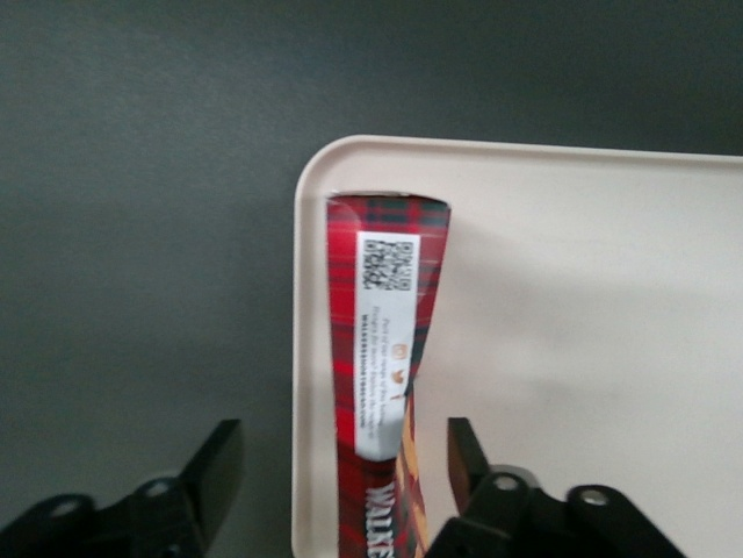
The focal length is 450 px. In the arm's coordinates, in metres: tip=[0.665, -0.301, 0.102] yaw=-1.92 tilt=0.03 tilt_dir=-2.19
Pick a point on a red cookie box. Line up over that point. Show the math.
Red cookie box: pixel (384, 384)
Spot straight below the gripper: (341, 429)
Error right in the picture ≈ 0.015 m
Error up in the picture ≈ 0.024 m
Picture right, in the arm's axes = (cos(yaw), sin(yaw)) = (cos(-1.92), sin(-1.92)) = (-0.342, -0.940)
Picture up, in the arm's axes = (-sin(yaw), cos(yaw)) = (0.940, -0.342)
Move = error right × picture right + error up × picture up = 0.015 × (-0.342, -0.940) + 0.024 × (0.940, -0.342) = (0.017, -0.022) m
Target = tip + move = (0.665, -0.301) + (0.017, -0.022) = (0.682, -0.323) m
Distance to move = √(0.017² + (-0.022)²) = 0.028 m
Lined up already (within 0.02 m)? 0.028 ≥ 0.02, so no
